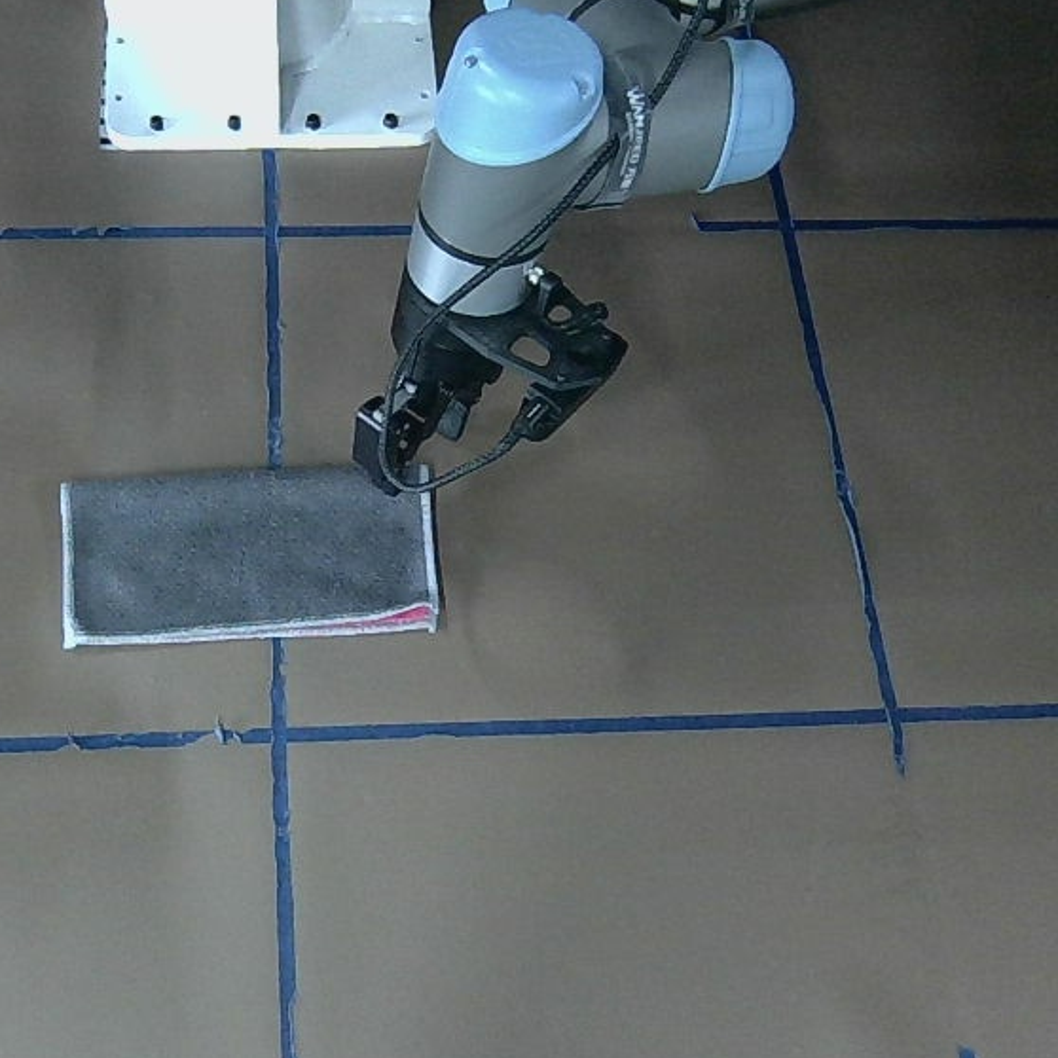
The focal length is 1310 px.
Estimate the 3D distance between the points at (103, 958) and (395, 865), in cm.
18.3
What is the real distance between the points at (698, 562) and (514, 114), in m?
0.375
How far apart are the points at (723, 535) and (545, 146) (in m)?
0.364
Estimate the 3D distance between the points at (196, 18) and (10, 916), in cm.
70.9
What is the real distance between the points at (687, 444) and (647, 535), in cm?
8.0
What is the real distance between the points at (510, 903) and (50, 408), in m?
0.465
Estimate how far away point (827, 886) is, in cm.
81.0
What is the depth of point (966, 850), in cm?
82.1
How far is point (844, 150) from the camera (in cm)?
105.9
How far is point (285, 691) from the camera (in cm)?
84.5
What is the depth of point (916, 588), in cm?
89.3
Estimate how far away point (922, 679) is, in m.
0.872
